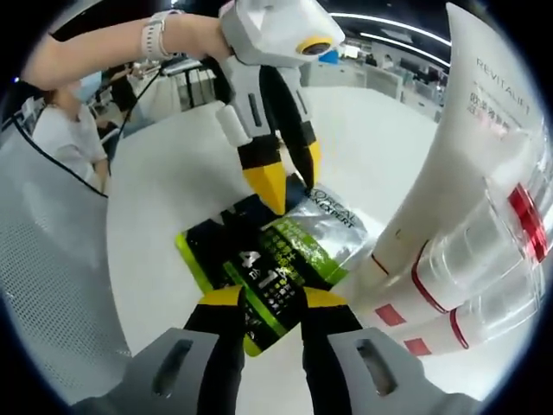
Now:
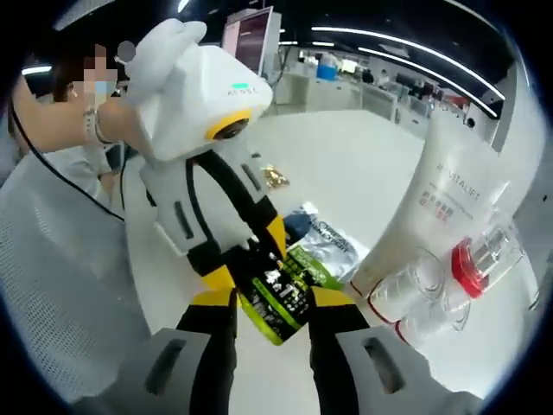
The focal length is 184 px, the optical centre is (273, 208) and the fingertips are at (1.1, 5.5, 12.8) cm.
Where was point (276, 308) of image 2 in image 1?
[253, 303]
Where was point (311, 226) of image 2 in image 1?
[305, 194]
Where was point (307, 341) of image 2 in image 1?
[299, 342]
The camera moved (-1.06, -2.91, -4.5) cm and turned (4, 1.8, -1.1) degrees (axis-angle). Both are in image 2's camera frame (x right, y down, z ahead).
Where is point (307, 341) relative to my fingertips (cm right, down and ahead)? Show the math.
Match in image 1: (299, 342)
Lens distortion: too large to triangulate
Depth ≈ 13.9 cm
Right of the camera ≈ 3.2 cm
Down from the camera ≈ 12.7 cm
From the fingertips = (right, down, depth) - fingertips = (3.2, 12.7, 13.9) - (1.1, 5.5, 12.8) = (2.1, 7.2, 1.1) cm
Would closing now pinch that exact spot? no
